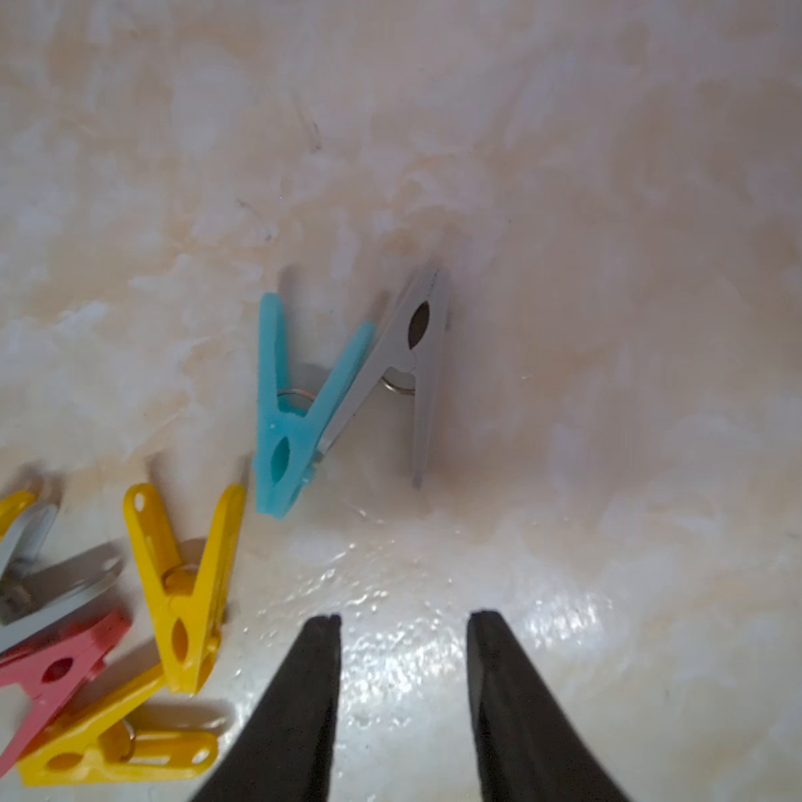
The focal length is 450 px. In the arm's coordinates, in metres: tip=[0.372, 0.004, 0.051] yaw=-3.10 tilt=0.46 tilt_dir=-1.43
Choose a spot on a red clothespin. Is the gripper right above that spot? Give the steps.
Red clothespin: at (53, 670)
Where the gripper would land: (421, 575)
Gap right in the picture ≈ -0.109 m
Gap up in the picture ≈ -0.026 m
Picture right, in the arm's axes = (cos(yaw), sin(yaw)) = (cos(-3.10), sin(-3.10)) = (-0.999, -0.042)
Picture up, in the arm's axes = (-sin(yaw), cos(yaw)) = (0.042, -0.999)
Move = gap right * picture right + gap up * picture up = -0.109 * (-0.999, -0.042) + (-0.026) * (0.042, -0.999) = (0.108, 0.031) m
New position = tip + move = (0.372, 0.004) + (0.108, 0.031) = (0.480, 0.035) m
Length of the move = sqrt(0.108^2 + 0.031^2) = 0.112 m
Lined up (within 0.02 m)? 0.112 >= 0.02, so no
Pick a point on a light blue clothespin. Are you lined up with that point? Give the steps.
Light blue clothespin: at (289, 430)
Where the gripper would land: (421, 575)
Gap right in the picture ≈ -0.037 m
Gap up in the picture ≈ 0.042 m
Picture right, in the arm's axes = (cos(yaw), sin(yaw)) = (cos(-3.10), sin(-3.10)) = (-0.999, -0.042)
Picture up, in the arm's axes = (-sin(yaw), cos(yaw)) = (0.042, -0.999)
Move = gap right * picture right + gap up * picture up = -0.037 * (-0.999, -0.042) + 0.042 * (0.042, -0.999) = (0.039, -0.040) m
New position = tip + move = (0.372, 0.004) + (0.039, -0.040) = (0.411, -0.036) m
Length of the move = sqrt(0.039^2 + (-0.040)^2) = 0.056 m
Lined up (within 0.02 m)? 0.056 >= 0.02, so no
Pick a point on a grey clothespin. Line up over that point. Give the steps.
Grey clothespin: at (410, 346)
Where the gripper would land: (421, 575)
Gap right in the picture ≈ -0.003 m
Gap up in the picture ≈ 0.063 m
Picture right, in the arm's axes = (cos(yaw), sin(yaw)) = (cos(-3.10), sin(-3.10)) = (-0.999, -0.042)
Picture up, in the arm's axes = (-sin(yaw), cos(yaw)) = (0.042, -0.999)
Move = gap right * picture right + gap up * picture up = -0.003 * (-0.999, -0.042) + 0.063 * (0.042, -0.999) = (0.006, -0.063) m
New position = tip + move = (0.372, 0.004) + (0.006, -0.063) = (0.378, -0.059) m
Length of the move = sqrt(0.006^2 + (-0.063)^2) = 0.063 m
Lined up before moving (within 0.02 m)? 0.063 >= 0.02, so no
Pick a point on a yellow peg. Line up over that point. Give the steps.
Yellow peg: at (187, 594)
Where the gripper would land: (421, 575)
Gap right in the picture ≈ -0.067 m
Gap up in the picture ≈ -0.002 m
Picture right, in the arm's axes = (cos(yaw), sin(yaw)) = (cos(-3.10), sin(-3.10)) = (-0.999, -0.042)
Picture up, in the arm's axes = (-sin(yaw), cos(yaw)) = (0.042, -0.999)
Move = gap right * picture right + gap up * picture up = -0.067 * (-0.999, -0.042) + (-0.002) * (0.042, -0.999) = (0.067, 0.005) m
New position = tip + move = (0.372, 0.004) + (0.067, 0.005) = (0.439, 0.009) m
Length of the move = sqrt(0.067^2 + 0.005^2) = 0.067 m
Lined up before moving (within 0.02 m)? 0.067 >= 0.02, so no
